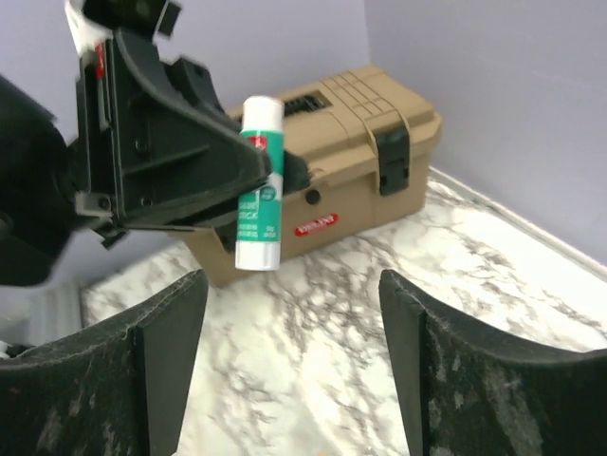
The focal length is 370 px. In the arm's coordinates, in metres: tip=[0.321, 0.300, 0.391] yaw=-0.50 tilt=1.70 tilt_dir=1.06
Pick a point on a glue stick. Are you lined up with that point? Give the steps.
Glue stick: at (260, 206)
Going straight down, the gripper lands: below the image
Gap right in the image: about -0.011 m
Gap up in the image: about 0.027 m
Image right, in the arm's axes = (cos(yaw), sin(yaw)) = (cos(-0.50), sin(-0.50)) = (0.878, -0.479)
Image up, in the arm's axes = (-sin(yaw), cos(yaw)) = (0.479, 0.878)
Move = gap right * image right + gap up * image up = -0.011 * (0.878, -0.479) + 0.027 * (0.479, 0.878) = (0.003, 0.029) m
Target = tip + move = (0.321, 0.300) + (0.003, 0.029) = (0.324, 0.329) m
Length of the move = sqrt(0.003^2 + 0.029^2) = 0.029 m
Lined up (within 0.02 m)? 0.029 >= 0.02, so no
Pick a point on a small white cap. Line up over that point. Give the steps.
Small white cap: at (262, 111)
Going straight down, the gripper lands: below the image
Gap right in the image: about -0.006 m
Gap up in the image: about 0.053 m
Image right, in the arm's axes = (cos(yaw), sin(yaw)) = (cos(-0.50), sin(-0.50)) = (0.878, -0.479)
Image up, in the arm's axes = (-sin(yaw), cos(yaw)) = (0.479, 0.878)
Move = gap right * image right + gap up * image up = -0.006 * (0.878, -0.479) + 0.053 * (0.479, 0.878) = (0.020, 0.049) m
Target = tip + move = (0.321, 0.300) + (0.020, 0.049) = (0.341, 0.349) m
Length of the move = sqrt(0.020^2 + 0.049^2) = 0.053 m
Lined up to begin with (within 0.02 m)? 0.053 >= 0.02, so no
